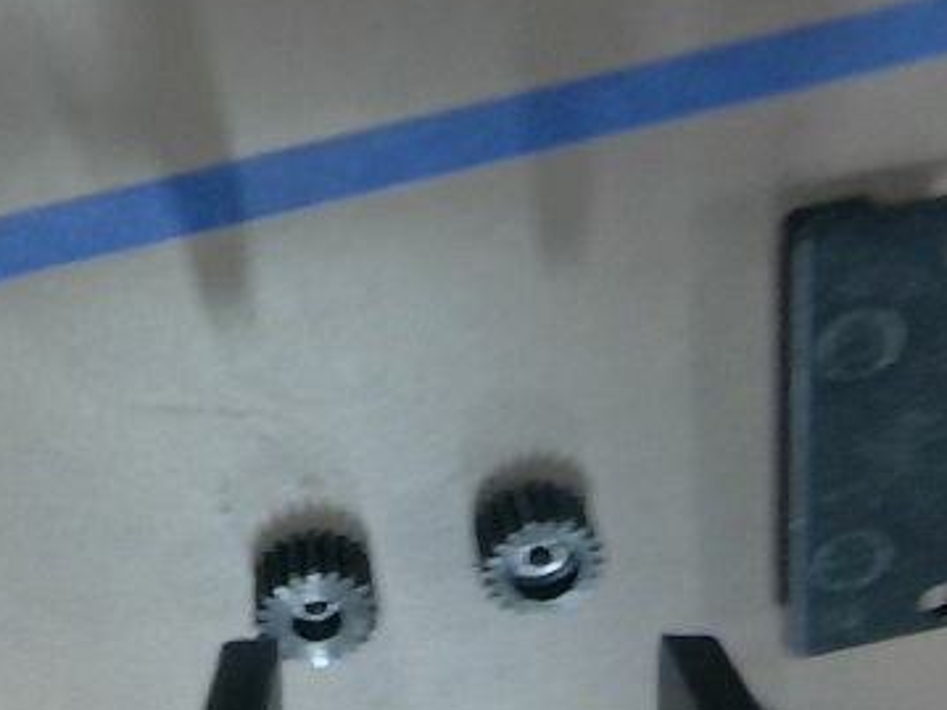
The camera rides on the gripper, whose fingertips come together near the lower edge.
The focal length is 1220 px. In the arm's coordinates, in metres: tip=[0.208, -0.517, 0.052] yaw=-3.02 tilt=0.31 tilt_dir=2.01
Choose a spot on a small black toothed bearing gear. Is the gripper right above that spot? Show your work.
Small black toothed bearing gear: pixel (539, 550)
Going straight down, the gripper lands at: (414, 474)
Error right in the picture ≈ 0.021 m
Error up in the picture ≈ -0.016 m
Picture right, in the arm's axes = (cos(yaw), sin(yaw)) = (cos(-3.02), sin(-3.02)) = (-0.993, -0.121)
Picture up, in the arm's axes = (-sin(yaw), cos(yaw)) = (0.121, -0.993)
Move = error right · picture right + error up · picture up = 0.021 · (-0.993, -0.121) + (-0.016) · (0.121, -0.993) = (-0.023, 0.013) m
Target = tip + move = (0.208, -0.517) + (-0.023, 0.013) = (0.185, -0.504) m
Length of the move = √((-0.023)² + 0.013²) = 0.026 m
Lined up (within 0.02 m)? 0.026 ≥ 0.02, so no
